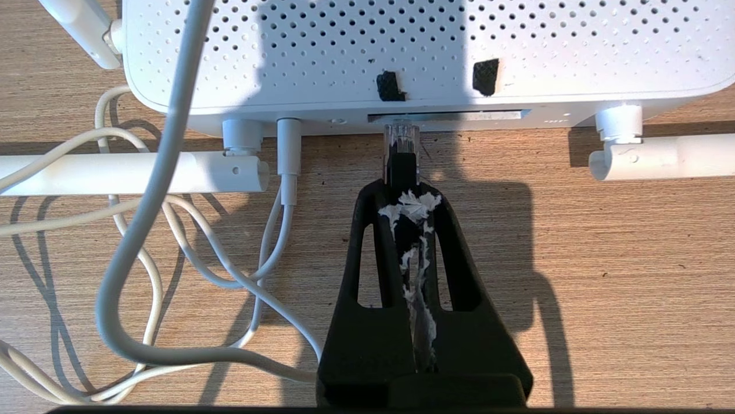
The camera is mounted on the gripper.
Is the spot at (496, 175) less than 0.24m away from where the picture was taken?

yes

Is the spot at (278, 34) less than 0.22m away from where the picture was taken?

yes

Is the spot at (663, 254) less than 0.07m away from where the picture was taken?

no

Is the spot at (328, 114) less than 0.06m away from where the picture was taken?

no

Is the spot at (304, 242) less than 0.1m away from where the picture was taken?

no

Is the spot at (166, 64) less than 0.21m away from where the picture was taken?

yes

